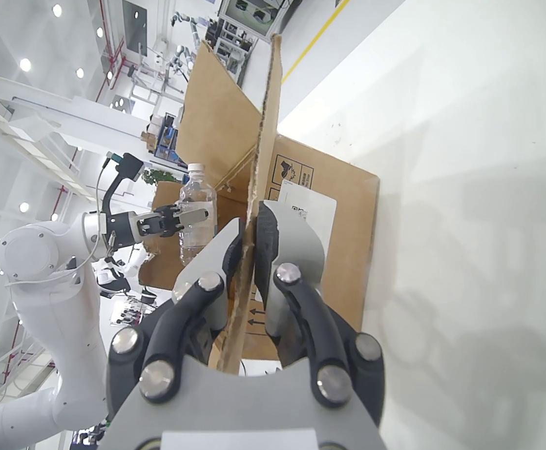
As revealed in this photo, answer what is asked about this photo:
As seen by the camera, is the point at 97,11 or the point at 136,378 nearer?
the point at 136,378

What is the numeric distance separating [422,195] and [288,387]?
0.258 meters

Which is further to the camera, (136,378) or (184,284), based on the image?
(184,284)

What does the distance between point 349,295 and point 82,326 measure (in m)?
0.406

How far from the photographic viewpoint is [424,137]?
267mm

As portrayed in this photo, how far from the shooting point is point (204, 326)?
3.08 inches

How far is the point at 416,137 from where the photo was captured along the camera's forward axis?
27.7 centimetres

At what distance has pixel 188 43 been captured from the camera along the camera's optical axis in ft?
15.213

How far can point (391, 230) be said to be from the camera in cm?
27.8

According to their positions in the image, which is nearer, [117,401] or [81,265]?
[117,401]

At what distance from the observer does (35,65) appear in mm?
4122

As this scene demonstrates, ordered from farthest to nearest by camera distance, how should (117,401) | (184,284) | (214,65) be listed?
(214,65)
(184,284)
(117,401)

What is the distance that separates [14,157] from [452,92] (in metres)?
7.769

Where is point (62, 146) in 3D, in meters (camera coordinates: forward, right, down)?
(5.474, -5.561, -2.065)

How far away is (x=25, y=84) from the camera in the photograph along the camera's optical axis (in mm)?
3903

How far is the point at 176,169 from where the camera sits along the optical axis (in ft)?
19.009

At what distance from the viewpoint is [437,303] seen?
216 mm

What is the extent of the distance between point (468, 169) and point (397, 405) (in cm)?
22.9

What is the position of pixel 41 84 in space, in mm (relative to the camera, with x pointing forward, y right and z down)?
(4429, -5176, -3171)

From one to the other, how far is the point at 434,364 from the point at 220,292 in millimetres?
223

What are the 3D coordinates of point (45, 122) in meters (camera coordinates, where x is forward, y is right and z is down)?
(4.387, -4.941, -2.234)

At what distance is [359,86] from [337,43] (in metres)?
1.700

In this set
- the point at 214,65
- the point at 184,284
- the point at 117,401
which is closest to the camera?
the point at 117,401
